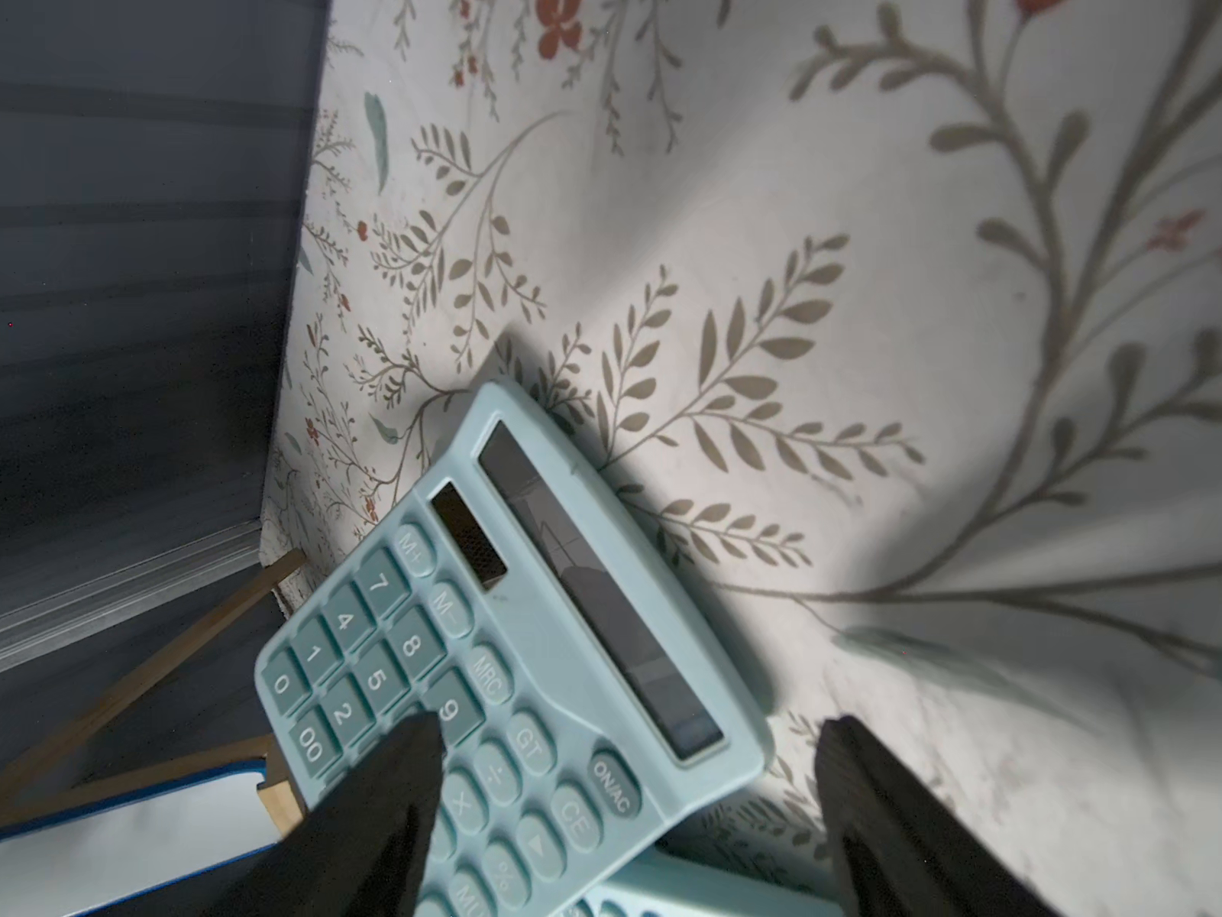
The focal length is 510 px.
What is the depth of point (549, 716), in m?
0.149
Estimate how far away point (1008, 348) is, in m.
0.074
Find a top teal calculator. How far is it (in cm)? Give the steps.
Position in the image: (505, 609)
Edge pixels: (372, 530), (621, 864)
Size in the image = √((621 − 372)² + (864 − 530)²) = 417 px
True size ≈ 12.0 cm
Depth = focal length × true size / size in the image = 510 × 12.0 / 417 = 14.7 cm
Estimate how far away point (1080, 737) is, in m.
0.083
